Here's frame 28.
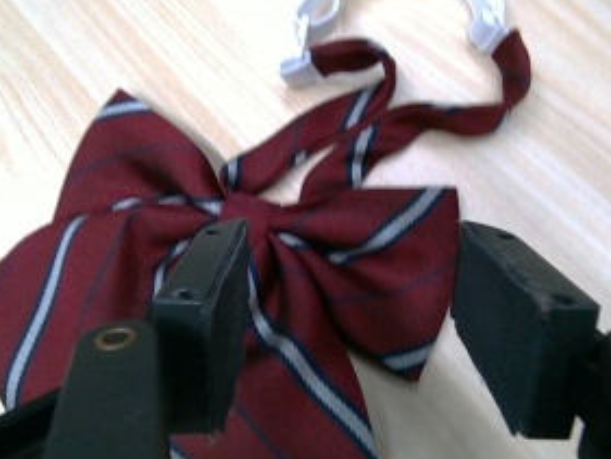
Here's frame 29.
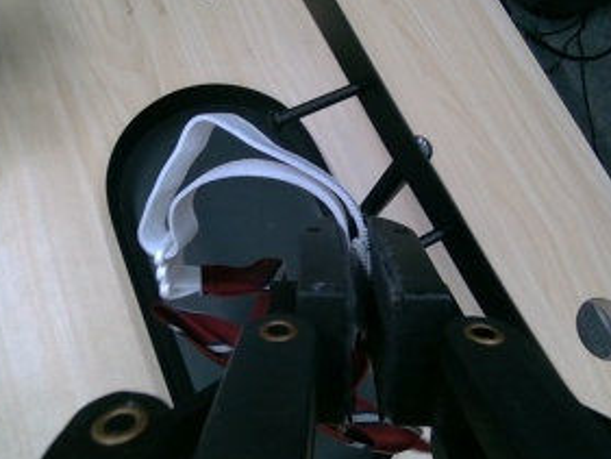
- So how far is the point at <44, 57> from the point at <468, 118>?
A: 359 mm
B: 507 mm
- A
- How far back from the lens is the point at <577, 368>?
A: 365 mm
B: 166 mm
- A
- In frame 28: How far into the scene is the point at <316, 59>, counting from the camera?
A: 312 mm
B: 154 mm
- B
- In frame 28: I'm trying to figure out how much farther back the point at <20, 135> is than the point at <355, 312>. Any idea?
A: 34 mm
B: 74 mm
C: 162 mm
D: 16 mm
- A
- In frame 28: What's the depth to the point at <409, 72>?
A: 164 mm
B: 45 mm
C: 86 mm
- A
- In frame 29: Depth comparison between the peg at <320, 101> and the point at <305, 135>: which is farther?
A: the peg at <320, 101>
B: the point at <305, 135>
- B
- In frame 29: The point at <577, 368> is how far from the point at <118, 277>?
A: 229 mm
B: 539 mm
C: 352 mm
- C
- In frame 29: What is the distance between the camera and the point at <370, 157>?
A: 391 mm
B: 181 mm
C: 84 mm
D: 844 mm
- A
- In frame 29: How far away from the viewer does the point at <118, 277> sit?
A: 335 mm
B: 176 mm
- A
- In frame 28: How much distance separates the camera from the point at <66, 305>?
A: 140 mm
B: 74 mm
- A
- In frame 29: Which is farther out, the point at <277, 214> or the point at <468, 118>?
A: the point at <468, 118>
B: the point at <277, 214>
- A
